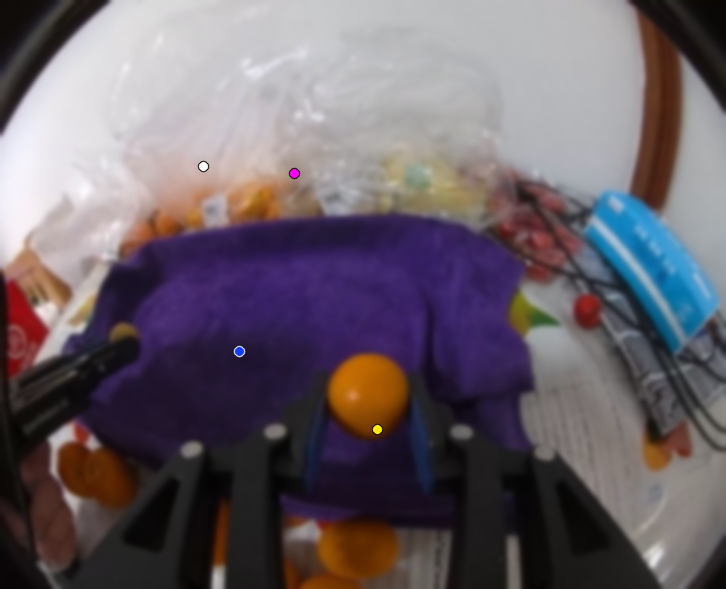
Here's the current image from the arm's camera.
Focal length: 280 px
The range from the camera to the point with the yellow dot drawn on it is 10 cm.
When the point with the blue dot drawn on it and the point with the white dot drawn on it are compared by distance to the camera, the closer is the point with the blue dot drawn on it.
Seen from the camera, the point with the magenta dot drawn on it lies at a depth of 23 cm.
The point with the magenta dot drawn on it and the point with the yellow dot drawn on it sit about 23 cm from each other.
